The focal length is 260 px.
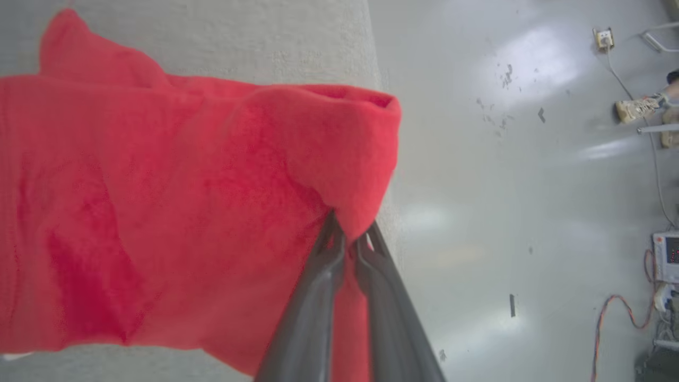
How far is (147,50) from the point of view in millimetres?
170

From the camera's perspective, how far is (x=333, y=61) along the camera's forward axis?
23.6 cm

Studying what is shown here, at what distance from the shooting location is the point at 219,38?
0.192 m

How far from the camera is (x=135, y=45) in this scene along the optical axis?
166 mm

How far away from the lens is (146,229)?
13.4 cm

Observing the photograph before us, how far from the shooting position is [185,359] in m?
0.168

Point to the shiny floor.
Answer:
(504, 213)

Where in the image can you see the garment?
(185, 213)

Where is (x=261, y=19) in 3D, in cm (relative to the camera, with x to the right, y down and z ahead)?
(-6.4, -13.8, 21.0)

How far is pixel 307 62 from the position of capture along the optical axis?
224 mm

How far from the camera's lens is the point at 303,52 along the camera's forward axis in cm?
22.4

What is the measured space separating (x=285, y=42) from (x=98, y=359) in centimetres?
25.4

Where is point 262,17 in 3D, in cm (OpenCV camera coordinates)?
(-6.4, -14.0, 21.0)
